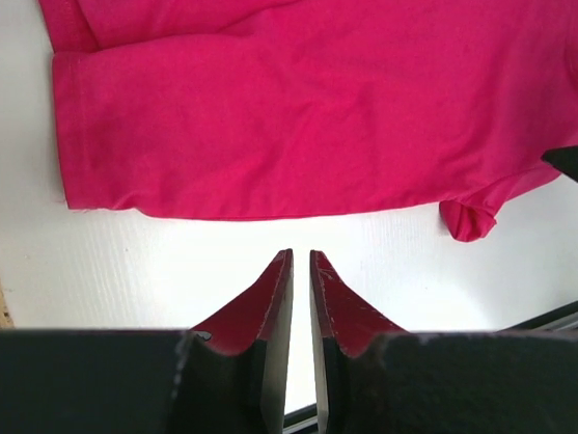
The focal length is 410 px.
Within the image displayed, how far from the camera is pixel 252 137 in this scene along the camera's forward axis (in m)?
0.343

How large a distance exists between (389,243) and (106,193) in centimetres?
28.2

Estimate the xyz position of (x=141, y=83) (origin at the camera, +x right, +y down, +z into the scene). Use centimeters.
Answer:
(-10.9, -9.7, 29.8)

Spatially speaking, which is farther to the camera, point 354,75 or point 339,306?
point 354,75

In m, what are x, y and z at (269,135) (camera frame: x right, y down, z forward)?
(-0.019, -0.069, 0.349)

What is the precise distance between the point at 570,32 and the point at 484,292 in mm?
317

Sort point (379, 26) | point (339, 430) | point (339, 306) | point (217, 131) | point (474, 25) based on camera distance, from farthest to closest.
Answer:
point (474, 25) > point (379, 26) > point (217, 131) > point (339, 306) > point (339, 430)

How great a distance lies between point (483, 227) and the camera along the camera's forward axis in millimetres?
448

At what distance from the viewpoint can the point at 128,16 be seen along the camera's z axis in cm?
28.9

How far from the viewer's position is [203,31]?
31.1cm

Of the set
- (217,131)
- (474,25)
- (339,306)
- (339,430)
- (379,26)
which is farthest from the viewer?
(474,25)

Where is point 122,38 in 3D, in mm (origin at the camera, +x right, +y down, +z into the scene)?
(-120, -128, 293)

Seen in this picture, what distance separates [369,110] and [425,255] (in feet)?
0.606

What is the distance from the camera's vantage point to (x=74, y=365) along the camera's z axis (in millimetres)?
33

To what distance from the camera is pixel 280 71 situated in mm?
335

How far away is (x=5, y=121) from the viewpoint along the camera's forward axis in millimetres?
286

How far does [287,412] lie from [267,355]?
0.422m

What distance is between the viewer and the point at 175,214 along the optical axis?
1.109 feet

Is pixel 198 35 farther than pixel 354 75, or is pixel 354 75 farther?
pixel 354 75

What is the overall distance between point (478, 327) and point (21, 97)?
55.3 centimetres

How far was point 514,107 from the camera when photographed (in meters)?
0.436

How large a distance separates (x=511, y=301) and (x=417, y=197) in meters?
0.243

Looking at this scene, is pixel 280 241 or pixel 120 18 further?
pixel 280 241
